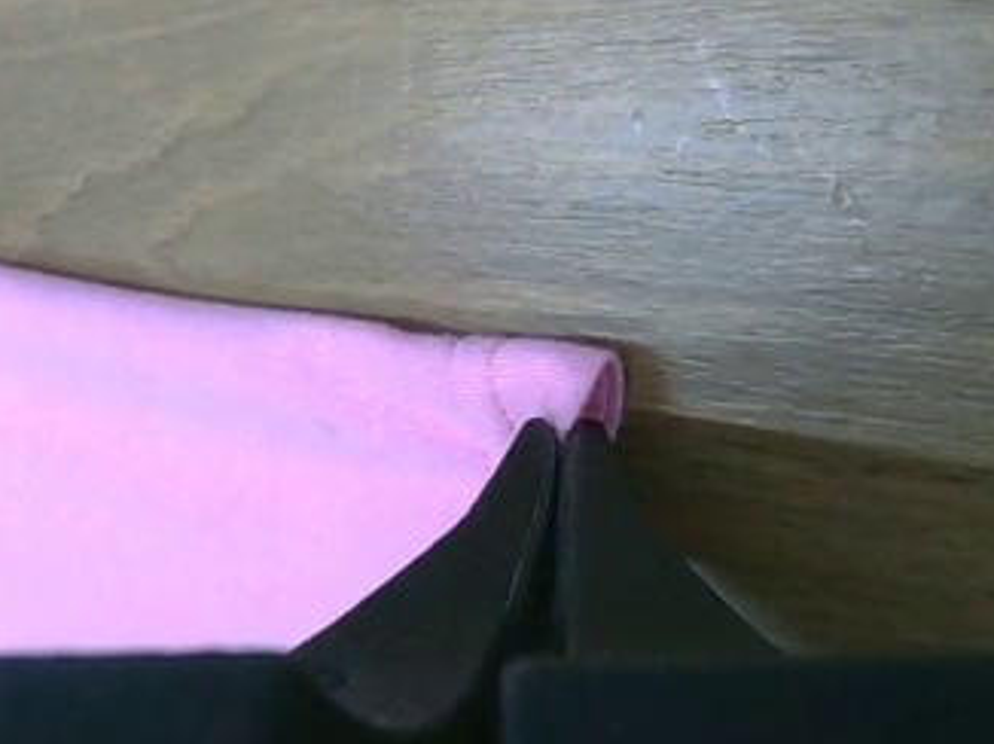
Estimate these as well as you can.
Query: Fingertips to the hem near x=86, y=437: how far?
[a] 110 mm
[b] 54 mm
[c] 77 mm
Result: a
